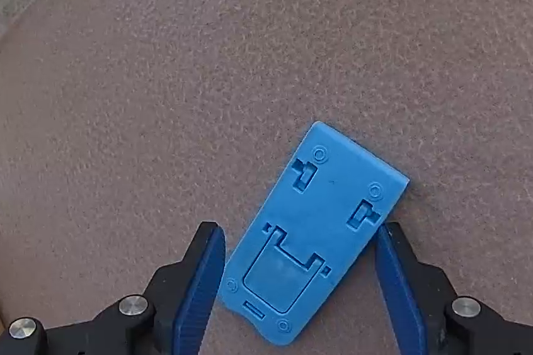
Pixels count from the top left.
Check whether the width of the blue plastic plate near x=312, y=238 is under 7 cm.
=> yep
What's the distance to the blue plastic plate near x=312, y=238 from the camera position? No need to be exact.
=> 13 cm
